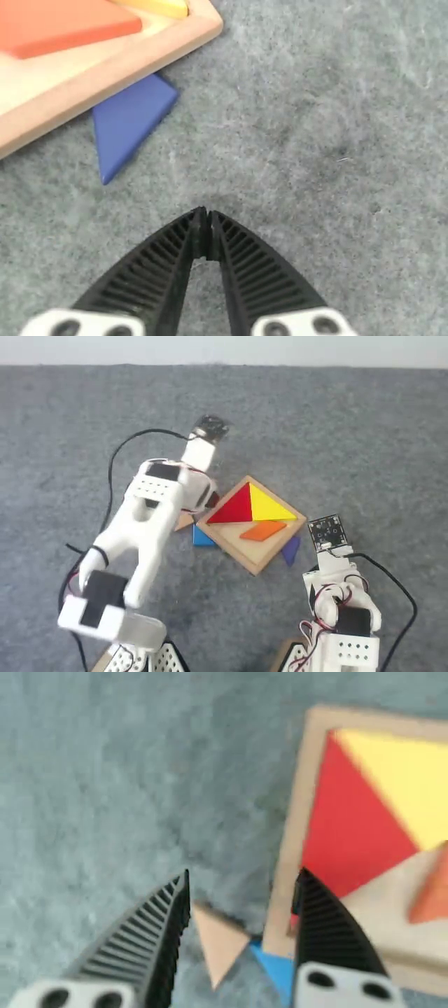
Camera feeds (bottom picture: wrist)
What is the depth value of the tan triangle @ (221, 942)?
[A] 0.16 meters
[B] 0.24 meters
A
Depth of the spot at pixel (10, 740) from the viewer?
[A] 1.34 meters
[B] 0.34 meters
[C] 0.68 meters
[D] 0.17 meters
D
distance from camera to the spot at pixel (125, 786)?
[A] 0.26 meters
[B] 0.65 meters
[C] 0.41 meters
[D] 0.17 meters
D
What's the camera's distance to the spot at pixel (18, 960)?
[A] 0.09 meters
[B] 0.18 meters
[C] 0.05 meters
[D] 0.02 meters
B
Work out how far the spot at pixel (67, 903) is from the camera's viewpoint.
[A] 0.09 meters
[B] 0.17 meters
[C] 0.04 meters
B
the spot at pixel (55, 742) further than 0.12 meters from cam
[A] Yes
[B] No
A
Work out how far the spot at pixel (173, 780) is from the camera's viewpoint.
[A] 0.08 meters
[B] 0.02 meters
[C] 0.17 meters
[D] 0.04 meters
C
